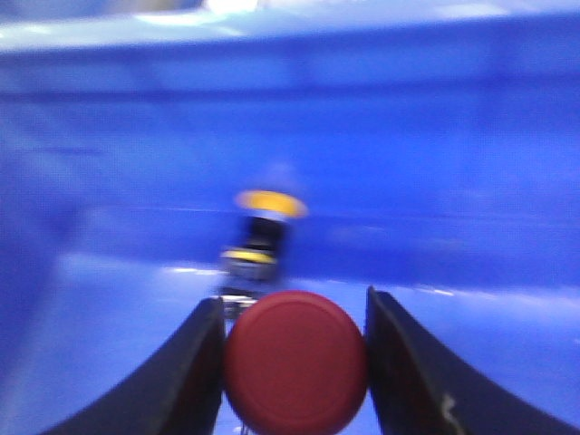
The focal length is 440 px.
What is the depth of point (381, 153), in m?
0.199
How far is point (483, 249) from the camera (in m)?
0.245
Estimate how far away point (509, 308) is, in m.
0.232
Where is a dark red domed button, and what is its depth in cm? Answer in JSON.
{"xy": [296, 351], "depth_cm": 10.5}
